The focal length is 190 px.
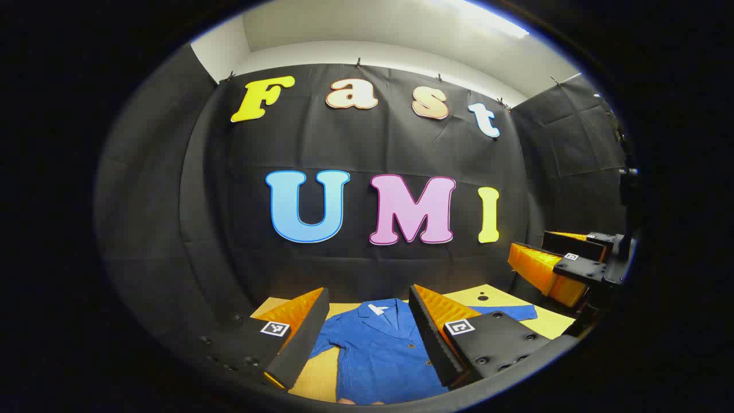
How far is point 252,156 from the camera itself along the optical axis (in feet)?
2.142

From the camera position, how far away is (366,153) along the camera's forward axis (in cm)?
73.5

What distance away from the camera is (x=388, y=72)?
30.17 inches

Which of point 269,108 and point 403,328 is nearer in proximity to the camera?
point 403,328

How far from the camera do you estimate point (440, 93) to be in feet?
2.632

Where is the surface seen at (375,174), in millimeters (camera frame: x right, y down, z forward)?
(37, -170, 740)

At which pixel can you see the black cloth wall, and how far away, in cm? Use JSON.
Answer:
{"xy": [355, 149], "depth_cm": 73.0}

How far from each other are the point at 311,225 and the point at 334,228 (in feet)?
0.309

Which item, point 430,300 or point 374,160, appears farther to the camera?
point 374,160

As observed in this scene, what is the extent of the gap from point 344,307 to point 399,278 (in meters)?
0.282

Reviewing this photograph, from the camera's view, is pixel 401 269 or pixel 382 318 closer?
pixel 382 318

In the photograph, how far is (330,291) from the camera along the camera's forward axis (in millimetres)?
717

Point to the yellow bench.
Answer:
(550, 324)

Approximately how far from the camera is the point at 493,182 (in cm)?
78.5

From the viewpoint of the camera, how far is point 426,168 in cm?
76.0

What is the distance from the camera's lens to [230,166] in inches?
25.00

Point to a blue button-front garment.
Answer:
(378, 350)

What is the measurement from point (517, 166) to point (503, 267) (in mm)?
690

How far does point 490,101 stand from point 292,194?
4.628ft

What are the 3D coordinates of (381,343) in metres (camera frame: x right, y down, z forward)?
(0.043, 0.444, 0.406)
